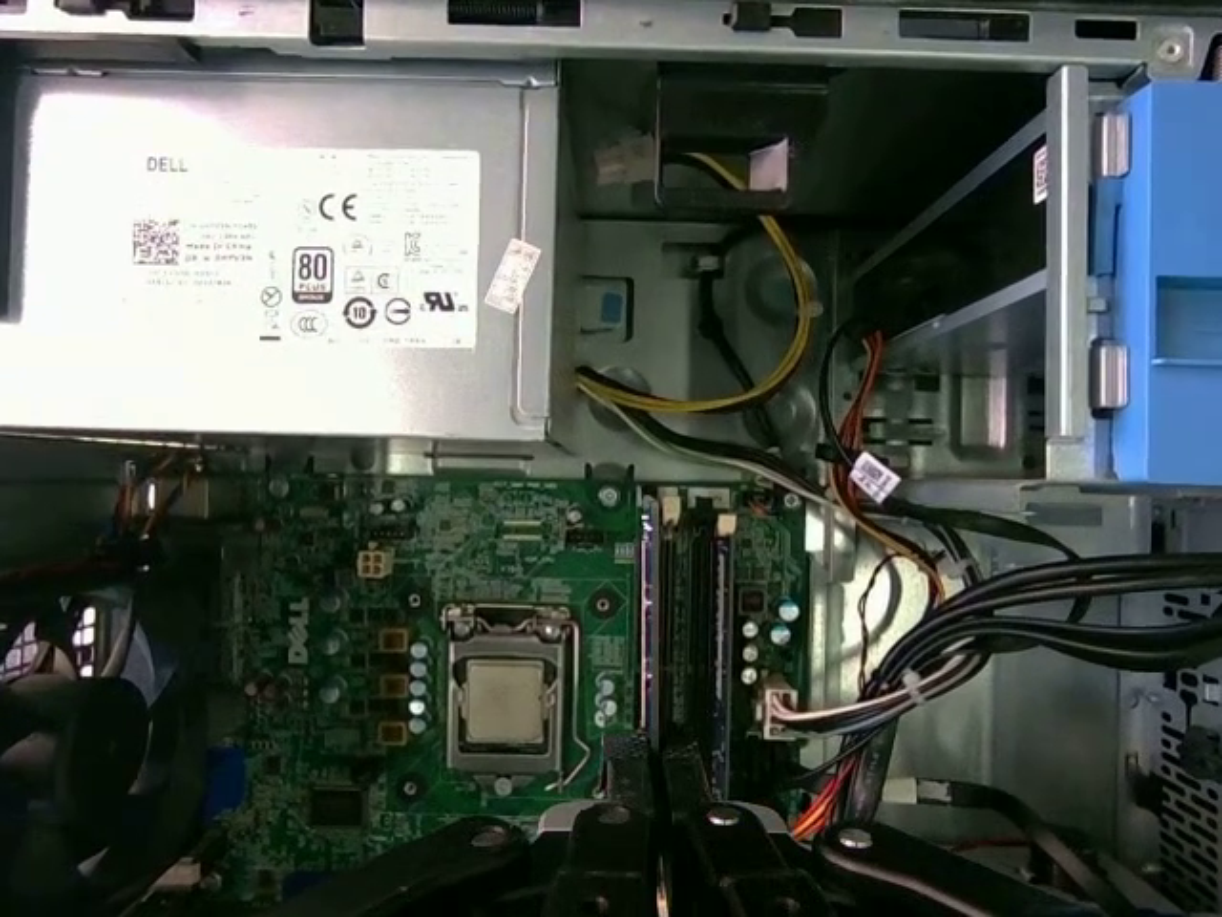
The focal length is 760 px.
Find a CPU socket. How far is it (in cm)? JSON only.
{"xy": [506, 725], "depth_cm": 29.4}
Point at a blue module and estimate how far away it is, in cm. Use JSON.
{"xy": [1169, 195], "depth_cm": 14.9}
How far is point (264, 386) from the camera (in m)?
0.161
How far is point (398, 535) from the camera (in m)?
0.299
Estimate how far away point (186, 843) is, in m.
0.238
